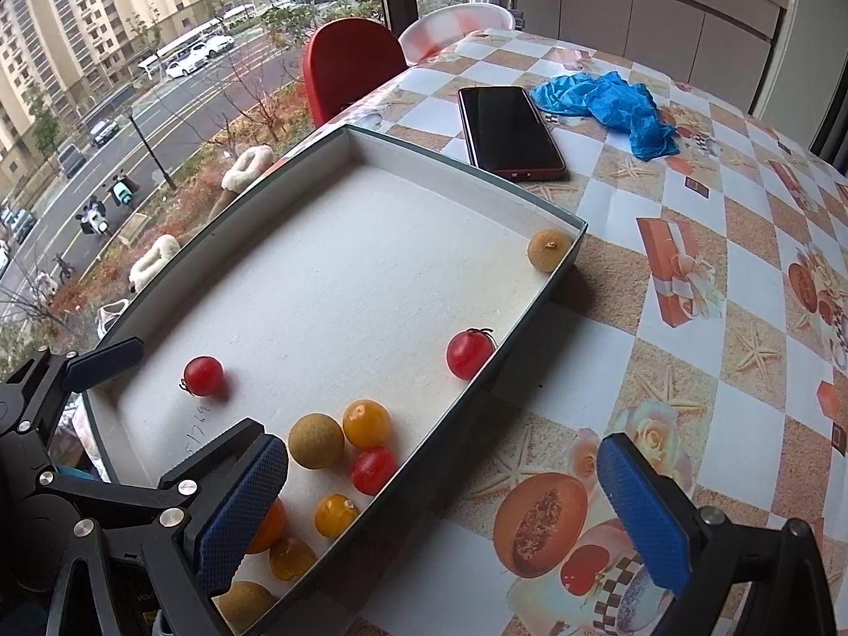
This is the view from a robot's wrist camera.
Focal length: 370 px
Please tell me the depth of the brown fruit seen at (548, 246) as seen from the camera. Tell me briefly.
Approximately 19.7 cm.
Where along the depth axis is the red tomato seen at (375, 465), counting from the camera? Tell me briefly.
15.3 cm from the camera.
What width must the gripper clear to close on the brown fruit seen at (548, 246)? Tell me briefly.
About 2.1 cm, judging by the image.
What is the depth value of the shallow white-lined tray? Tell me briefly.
Maybe 22.0 cm.
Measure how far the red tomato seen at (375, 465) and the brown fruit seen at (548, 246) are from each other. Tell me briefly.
approx 14.6 cm
